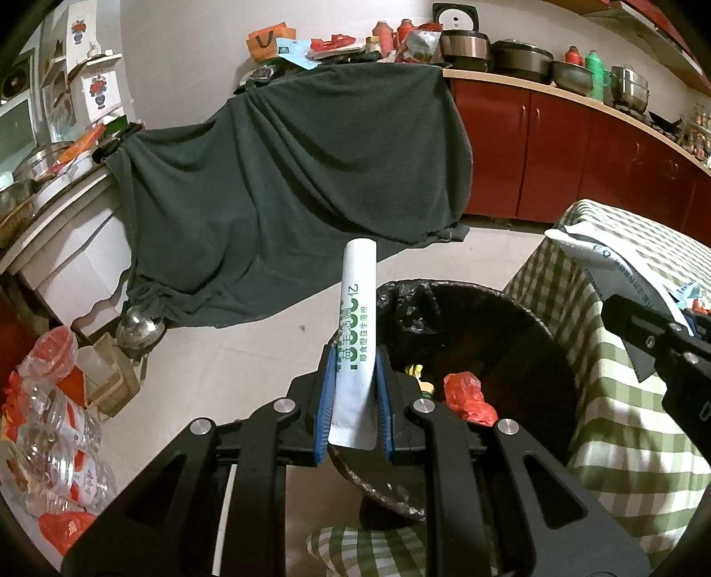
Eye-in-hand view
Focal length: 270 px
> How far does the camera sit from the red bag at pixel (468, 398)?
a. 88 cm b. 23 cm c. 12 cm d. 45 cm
b
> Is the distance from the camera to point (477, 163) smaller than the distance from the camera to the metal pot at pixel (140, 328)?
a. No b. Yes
a
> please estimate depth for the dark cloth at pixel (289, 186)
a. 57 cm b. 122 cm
b
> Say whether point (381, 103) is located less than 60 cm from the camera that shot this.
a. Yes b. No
b
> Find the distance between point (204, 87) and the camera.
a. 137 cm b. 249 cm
a
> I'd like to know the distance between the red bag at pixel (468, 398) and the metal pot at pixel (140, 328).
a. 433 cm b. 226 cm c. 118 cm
c
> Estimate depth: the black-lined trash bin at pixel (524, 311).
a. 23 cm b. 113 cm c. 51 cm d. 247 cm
a
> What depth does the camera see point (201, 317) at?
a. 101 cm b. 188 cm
a
